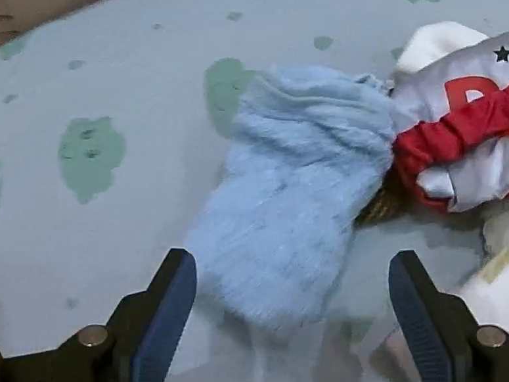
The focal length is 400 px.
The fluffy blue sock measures 59mm across.
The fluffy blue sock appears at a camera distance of 163mm.
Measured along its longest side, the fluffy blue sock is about 104mm.
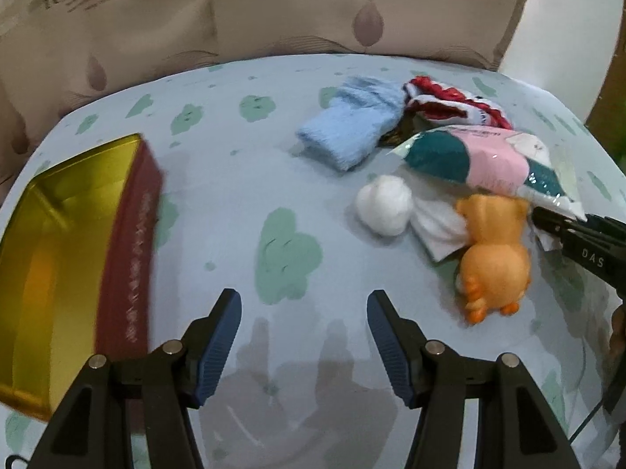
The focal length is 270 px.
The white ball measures 38mm across.
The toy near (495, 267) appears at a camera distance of 126mm.
